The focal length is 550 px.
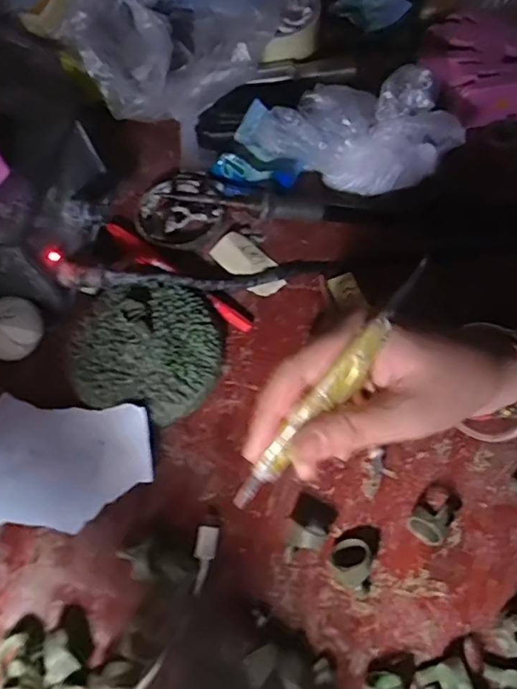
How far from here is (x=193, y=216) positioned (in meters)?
0.439

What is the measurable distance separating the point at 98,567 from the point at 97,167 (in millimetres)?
283

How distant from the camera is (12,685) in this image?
30.4 cm

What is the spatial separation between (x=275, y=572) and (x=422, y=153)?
0.338 meters

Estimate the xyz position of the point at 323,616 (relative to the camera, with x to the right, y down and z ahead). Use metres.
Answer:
(0.039, 0.160, 0.332)

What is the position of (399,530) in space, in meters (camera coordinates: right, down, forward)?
(0.088, 0.116, 0.350)

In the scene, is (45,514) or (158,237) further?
(158,237)

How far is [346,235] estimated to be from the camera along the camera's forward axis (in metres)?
0.434

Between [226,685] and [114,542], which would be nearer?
[226,685]

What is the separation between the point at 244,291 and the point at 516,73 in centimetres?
29.6

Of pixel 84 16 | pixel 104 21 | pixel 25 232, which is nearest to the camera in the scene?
pixel 25 232

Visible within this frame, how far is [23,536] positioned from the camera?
355 millimetres

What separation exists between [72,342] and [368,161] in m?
0.262

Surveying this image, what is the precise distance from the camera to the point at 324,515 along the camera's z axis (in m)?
0.355

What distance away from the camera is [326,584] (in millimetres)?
340

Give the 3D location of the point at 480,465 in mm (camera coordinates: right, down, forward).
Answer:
(146, 79, 365)

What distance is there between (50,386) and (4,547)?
0.340 feet

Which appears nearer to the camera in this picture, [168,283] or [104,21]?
[168,283]

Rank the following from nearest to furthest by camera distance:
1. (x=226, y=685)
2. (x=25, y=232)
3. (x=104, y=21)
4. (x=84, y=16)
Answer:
(x=226, y=685), (x=25, y=232), (x=84, y=16), (x=104, y=21)

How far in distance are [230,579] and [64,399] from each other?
0.523 ft

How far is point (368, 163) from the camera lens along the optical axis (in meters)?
0.431

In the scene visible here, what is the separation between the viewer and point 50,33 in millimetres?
478

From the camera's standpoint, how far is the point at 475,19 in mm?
463
